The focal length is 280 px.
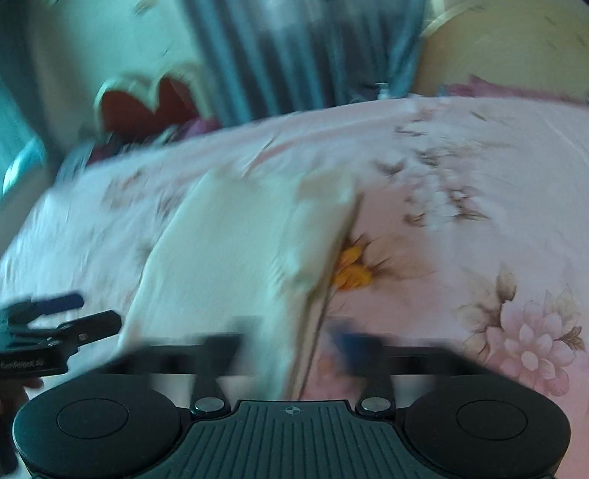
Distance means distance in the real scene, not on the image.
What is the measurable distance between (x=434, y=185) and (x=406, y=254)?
0.355 ft

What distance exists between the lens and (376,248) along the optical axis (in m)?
0.250

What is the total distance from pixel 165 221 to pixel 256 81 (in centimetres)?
134.6

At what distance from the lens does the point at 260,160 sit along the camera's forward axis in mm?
427

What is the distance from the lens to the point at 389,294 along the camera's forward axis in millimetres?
211

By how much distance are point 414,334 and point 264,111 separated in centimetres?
160.4

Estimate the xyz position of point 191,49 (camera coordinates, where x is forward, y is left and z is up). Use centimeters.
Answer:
(134.7, 61.5, 115.1)

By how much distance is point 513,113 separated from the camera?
358mm

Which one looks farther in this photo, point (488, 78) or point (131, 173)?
point (488, 78)

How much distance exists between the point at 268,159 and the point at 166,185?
19.3cm

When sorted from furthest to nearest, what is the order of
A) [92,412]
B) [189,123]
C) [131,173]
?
[189,123] → [131,173] → [92,412]

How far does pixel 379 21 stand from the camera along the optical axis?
1071mm

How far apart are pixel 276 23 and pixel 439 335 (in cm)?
157.6

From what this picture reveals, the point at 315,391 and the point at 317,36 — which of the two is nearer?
the point at 315,391

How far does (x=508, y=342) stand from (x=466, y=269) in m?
0.073

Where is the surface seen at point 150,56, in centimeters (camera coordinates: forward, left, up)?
(139.2, 93.2, 121.6)

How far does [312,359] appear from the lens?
18.2 centimetres

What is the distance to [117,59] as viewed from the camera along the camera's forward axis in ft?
4.654

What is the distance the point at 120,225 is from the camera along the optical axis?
411 millimetres

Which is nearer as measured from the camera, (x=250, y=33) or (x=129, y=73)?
(x=250, y=33)

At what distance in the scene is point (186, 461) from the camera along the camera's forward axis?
38 millimetres

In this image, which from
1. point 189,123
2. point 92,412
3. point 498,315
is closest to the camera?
point 92,412

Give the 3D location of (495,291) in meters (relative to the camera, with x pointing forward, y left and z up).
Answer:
(0.178, -0.157, -0.038)
